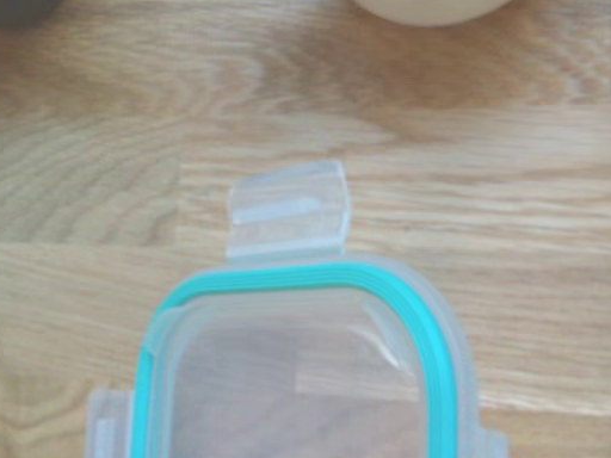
Report the depth value at pixel column 227, row 215. (in centimeters)
Answer:
26.0
What's the straight distance from pixel column 42, row 28 over to pixel column 154, row 276? (in centimeters)
Answer:
11.5
Find the distance between pixel column 42, row 28 and the camera. (in centimeters)
Answer:
29.4
I'd like to know the distance between pixel column 309, row 209 and pixel column 227, row 215. (in centimeters)
Answer:
3.2
